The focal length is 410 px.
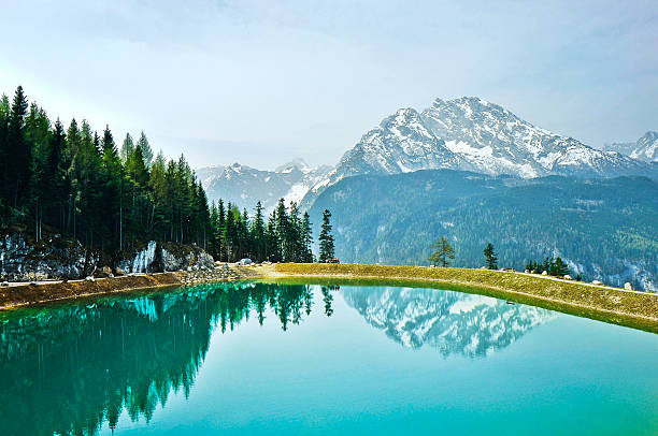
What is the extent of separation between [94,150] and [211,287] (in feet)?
103

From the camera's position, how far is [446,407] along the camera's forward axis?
21.2 m

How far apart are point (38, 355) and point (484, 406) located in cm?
3188

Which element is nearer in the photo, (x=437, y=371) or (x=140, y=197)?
(x=437, y=371)

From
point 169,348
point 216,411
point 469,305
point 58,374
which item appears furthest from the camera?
point 469,305

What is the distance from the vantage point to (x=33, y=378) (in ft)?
85.8

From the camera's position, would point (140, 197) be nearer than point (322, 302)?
No

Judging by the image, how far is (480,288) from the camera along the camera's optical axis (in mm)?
71625

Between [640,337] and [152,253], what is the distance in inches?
2919

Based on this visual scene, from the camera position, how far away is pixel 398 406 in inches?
841

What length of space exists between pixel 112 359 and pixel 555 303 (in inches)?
2107

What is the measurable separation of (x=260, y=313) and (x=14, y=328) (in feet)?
81.4

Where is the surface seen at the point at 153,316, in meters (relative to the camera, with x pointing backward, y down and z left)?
(-47.09, 11.44, 20.44)

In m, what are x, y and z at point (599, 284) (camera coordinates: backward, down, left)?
(-58.97, 9.62, -39.36)

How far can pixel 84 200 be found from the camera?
213 feet

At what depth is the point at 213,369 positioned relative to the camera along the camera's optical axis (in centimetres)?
2784

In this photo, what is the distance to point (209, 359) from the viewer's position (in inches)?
1212

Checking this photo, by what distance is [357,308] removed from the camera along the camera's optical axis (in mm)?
55031

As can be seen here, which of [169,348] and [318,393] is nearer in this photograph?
[318,393]

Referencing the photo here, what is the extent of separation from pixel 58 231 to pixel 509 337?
63.4 m

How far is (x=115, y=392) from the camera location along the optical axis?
23.5 meters

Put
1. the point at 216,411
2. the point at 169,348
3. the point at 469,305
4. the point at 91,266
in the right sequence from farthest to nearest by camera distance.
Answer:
the point at 91,266 > the point at 469,305 > the point at 169,348 > the point at 216,411

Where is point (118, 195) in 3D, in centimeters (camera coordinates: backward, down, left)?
(-7112, -387, 3690)
